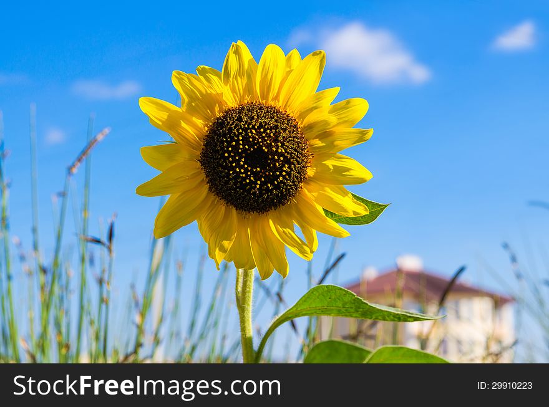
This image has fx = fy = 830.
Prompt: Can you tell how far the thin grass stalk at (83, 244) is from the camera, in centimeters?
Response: The depth is 151.6 centimeters.

